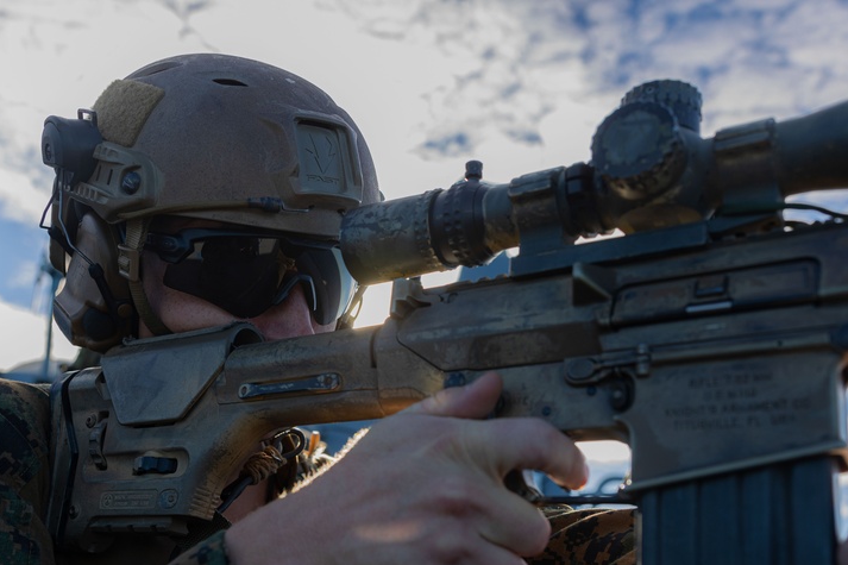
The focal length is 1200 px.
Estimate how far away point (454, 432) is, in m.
0.681
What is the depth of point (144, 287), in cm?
94.7
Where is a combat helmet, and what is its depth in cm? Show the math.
Pixel: (196, 175)
Edges: (51, 232), (356, 130)
Span in the image = sqrt((356 - 51)**2 + (232 - 130)**2) = 322 px
Real span ~ 25.9 cm
Distance from the camera = focal length * real span / span in the image = 1200 * 25.9 / 322 = 96.5 cm
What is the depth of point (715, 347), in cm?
66.1
